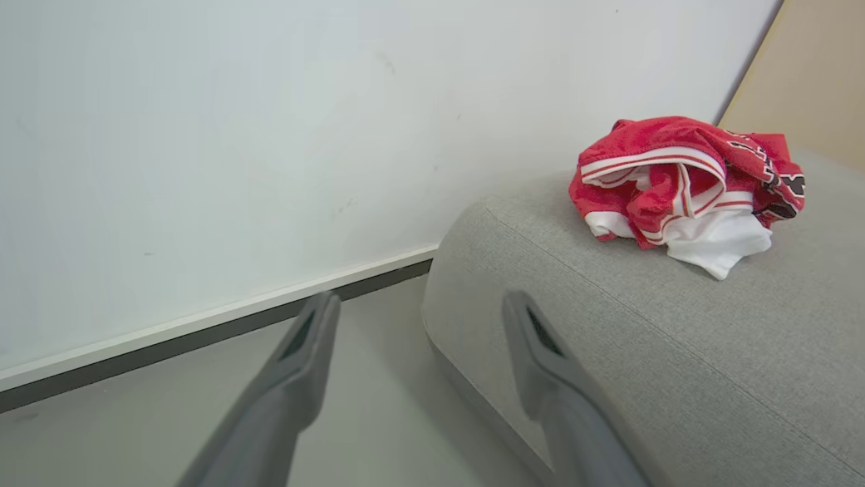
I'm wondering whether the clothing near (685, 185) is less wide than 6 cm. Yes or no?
No.
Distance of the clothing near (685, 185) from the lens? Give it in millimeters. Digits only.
374
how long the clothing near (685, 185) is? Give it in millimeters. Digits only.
227
